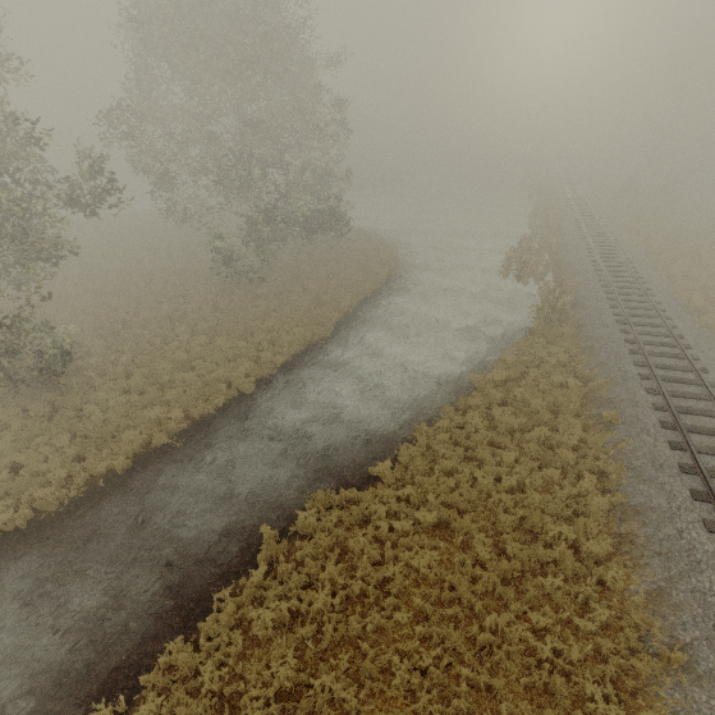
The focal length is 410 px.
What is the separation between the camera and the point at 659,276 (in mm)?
24394

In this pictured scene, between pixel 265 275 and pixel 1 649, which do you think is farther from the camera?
pixel 265 275

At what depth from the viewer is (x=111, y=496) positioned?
12637 mm

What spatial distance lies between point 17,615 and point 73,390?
30.5 ft

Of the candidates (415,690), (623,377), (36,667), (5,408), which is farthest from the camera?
(5,408)

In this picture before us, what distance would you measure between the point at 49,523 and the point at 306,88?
2674cm

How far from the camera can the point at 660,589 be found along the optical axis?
333 inches

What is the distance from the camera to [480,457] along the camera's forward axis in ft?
41.9

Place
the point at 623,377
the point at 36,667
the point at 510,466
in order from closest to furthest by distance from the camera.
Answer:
the point at 36,667
the point at 510,466
the point at 623,377

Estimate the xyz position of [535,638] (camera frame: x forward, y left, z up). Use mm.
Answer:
(8052, -3665, -5794)

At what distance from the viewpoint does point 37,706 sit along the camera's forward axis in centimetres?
801

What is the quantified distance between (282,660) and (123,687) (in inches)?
130

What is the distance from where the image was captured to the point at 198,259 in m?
32.8

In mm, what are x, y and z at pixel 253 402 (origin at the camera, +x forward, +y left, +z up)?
(16528, 4122, -1818)

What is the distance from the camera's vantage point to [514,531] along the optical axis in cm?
1053

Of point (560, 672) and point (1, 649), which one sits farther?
point (1, 649)

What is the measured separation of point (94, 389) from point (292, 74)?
2074cm

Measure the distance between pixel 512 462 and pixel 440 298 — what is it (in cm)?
1451

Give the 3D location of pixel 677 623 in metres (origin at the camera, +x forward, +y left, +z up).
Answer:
(7.84, -6.49, -5.40)

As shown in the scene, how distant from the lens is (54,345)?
51.4ft

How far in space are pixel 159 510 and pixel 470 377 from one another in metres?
12.3
